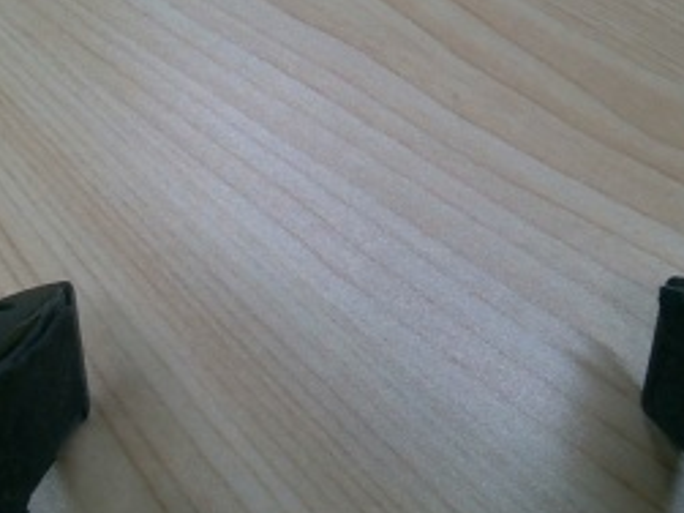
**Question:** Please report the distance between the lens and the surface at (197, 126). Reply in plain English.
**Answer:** From the lens, the surface at (197, 126) is about 121mm away.

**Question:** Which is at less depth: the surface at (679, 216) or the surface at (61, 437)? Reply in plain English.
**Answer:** Depth-wise, of the surface at (679, 216) and the surface at (61, 437), the nearer is the surface at (61, 437).

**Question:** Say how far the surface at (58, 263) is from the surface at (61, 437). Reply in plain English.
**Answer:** The surface at (58, 263) and the surface at (61, 437) sit about 40mm from each other.

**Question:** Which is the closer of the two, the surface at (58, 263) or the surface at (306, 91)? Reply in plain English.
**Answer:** From the camera's viewpoint, the closer of the surface at (58, 263) and the surface at (306, 91) is the surface at (58, 263).

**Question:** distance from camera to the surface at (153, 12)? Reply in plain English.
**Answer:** The surface at (153, 12) has a depth from the camera of 136mm.

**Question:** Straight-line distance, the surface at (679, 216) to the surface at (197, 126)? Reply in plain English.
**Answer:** Measured in 3D, the distance from the surface at (679, 216) to the surface at (197, 126) is 96mm.

